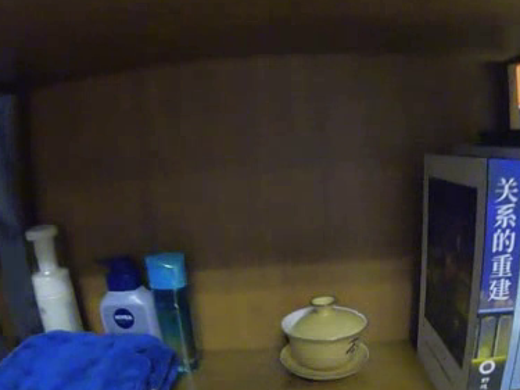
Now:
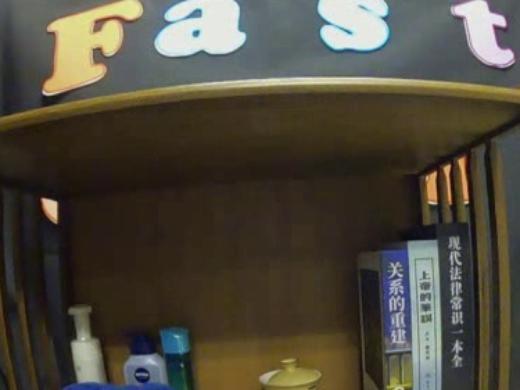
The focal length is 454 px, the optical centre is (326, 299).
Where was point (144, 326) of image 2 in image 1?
[127, 252]
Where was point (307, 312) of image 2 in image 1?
[348, 232]
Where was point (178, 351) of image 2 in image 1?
[170, 286]
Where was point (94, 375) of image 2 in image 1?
[64, 318]
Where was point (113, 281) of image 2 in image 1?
[86, 192]
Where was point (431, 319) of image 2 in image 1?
out of view
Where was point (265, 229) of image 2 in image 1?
[296, 119]
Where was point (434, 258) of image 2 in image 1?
out of view
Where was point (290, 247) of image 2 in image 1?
[330, 144]
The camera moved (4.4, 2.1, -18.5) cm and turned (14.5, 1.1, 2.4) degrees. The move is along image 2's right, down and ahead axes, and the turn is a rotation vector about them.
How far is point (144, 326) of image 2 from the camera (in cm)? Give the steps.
In image 1: (127, 252)
Lens distortion: too large to triangulate
Depth by eye: about 67.3 cm
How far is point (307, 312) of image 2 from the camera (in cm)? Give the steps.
In image 1: (348, 232)
Lens distortion: too large to triangulate
Depth by eye: about 70.4 cm
